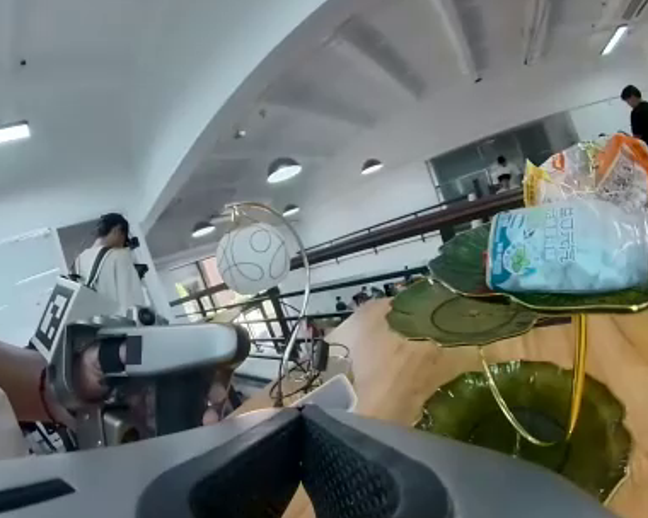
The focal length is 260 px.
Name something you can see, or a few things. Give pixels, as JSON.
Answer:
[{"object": "clear packet", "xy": [587, 251]}]

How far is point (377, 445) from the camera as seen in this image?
0.220 feet

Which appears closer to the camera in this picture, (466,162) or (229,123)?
(229,123)

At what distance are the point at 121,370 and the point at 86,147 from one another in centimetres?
385.1

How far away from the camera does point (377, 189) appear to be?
6090 millimetres

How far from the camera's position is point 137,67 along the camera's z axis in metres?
2.118

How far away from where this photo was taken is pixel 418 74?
3.935 m

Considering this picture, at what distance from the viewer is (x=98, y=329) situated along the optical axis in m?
0.137

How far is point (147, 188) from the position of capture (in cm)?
273.2

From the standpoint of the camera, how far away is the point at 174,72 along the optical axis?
6.202 ft

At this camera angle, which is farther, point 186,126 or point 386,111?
point 386,111

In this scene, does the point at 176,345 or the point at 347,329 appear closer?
the point at 176,345

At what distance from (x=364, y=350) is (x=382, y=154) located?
5.758 metres

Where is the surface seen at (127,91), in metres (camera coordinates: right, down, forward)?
(-2.278, -2.083, 2.325)

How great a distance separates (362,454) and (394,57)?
4.717 meters

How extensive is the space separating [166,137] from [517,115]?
561.4 centimetres

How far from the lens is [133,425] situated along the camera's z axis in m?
0.124

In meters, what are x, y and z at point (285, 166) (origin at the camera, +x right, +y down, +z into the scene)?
(-0.517, -1.299, 3.493)
